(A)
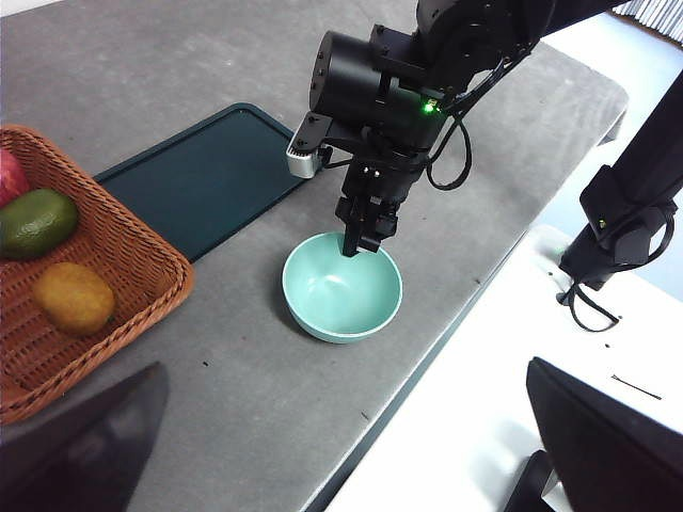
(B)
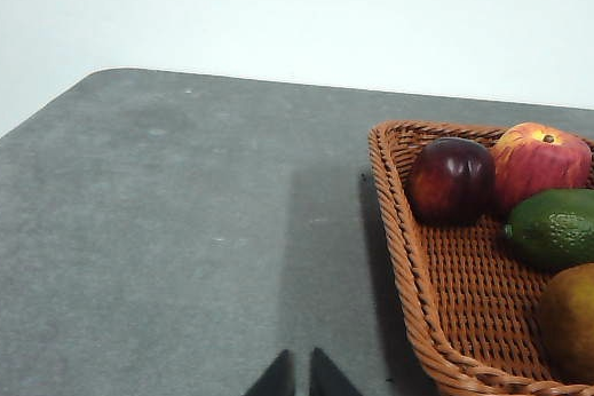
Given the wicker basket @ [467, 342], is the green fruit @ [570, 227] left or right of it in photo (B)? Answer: right
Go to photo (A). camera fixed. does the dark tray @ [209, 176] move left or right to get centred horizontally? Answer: right
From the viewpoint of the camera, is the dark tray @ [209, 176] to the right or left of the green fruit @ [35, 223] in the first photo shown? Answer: right
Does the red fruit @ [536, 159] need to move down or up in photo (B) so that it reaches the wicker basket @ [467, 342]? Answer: down
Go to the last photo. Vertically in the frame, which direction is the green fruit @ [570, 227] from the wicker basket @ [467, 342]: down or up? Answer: up
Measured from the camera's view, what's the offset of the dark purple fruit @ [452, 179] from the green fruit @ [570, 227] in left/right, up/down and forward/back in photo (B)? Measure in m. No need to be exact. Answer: 0.06 left / 0.03 up / 0.04 forward
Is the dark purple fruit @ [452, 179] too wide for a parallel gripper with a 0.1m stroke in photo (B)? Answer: no
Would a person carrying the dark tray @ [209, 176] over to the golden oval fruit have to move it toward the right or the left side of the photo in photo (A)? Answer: left
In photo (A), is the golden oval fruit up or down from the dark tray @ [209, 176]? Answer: down
